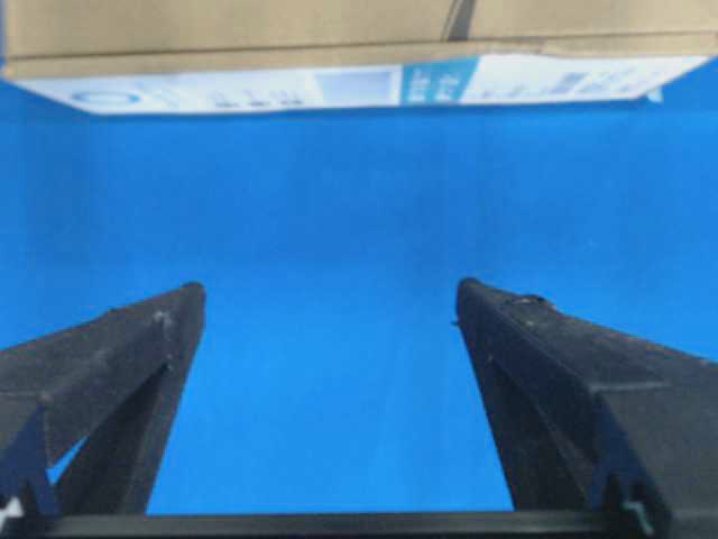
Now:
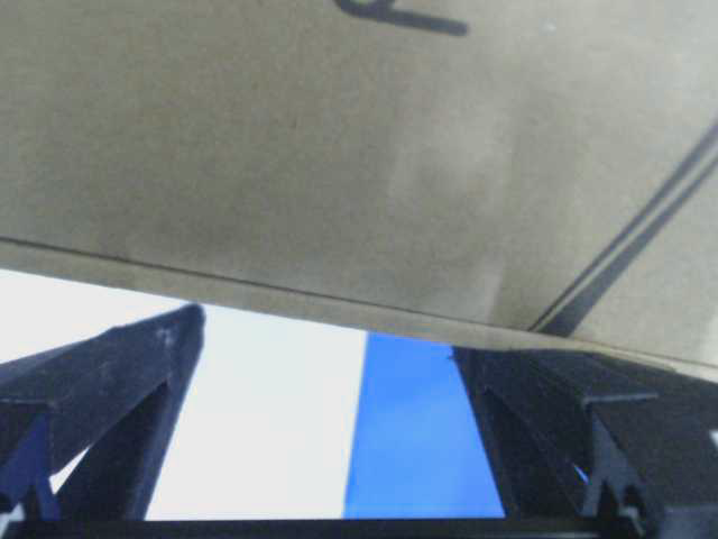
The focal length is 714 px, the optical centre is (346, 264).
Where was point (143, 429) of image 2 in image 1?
on the gripper
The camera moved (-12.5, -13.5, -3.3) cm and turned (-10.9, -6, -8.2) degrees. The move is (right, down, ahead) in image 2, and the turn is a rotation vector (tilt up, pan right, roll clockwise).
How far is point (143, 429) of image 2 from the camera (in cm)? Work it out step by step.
In image 1: it moves with the camera, so can't triangulate
Depth ≈ 13.3 cm
